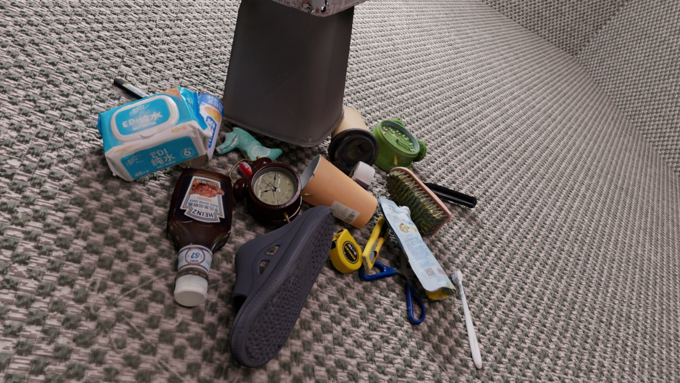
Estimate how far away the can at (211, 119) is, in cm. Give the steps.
Edges: (213, 95), (194, 167)
Physical size parallel to the image plane ≈ 11.3 cm
Size in pixels = √((213 - 194)² + (167 - 95)²) = 74 px
Focal length ≈ 490 px
Depth = focal length · physical size / size in pixels = 490 · 11.3 / 74 = 74.8 cm
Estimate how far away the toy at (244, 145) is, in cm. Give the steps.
Edges: (222, 142), (282, 153)
Physical size parallel to the image plane ≈ 9.7 cm
Size in pixels = √((282 - 222)² + (153 - 142)²) = 61 px
Depth = focal length · physical size / size in pixels = 490 · 9.7 / 61 = 77.9 cm
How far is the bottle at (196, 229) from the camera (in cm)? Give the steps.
Edges: (204, 169), (192, 306)
Physical size parallel to the image plane ≈ 17.4 cm
Size in pixels = √((204 - 192)² + (306 - 169)²) = 138 px
Depth = focal length · physical size / size in pixels = 490 · 17.4 / 138 = 61.8 cm
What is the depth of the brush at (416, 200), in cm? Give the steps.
Edges: (390, 170), (440, 229)
Physical size parallel to the image plane ≈ 14.5 cm
Size in pixels = √((440 - 390)² + (229 - 170)²) = 77 px
Depth = focal length · physical size / size in pixels = 490 · 14.5 / 77 = 92.3 cm
